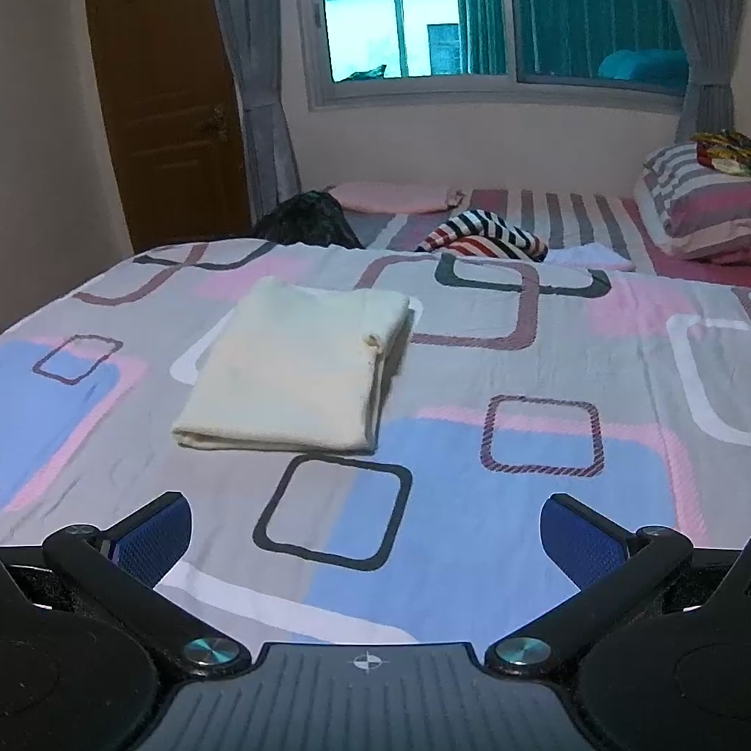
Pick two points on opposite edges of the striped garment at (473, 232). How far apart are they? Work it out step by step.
Physical size ≈ 26.5 cm
Edges: (434, 229), (540, 238)
Apparent size = √((540 - 434)² + (238 - 229)²) = 106 px
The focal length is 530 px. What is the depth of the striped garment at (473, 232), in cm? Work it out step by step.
Depth = focal length · physical size / apparent size = 530 · 26.5 / 106 = 132.5 cm
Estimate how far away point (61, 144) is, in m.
2.278
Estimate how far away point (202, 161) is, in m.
2.421
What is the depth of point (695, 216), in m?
1.377
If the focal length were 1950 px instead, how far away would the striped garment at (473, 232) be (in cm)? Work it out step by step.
Depth = focal length · physical size / apparent size = 1950 · 26.5 / 106 = 487.5 cm
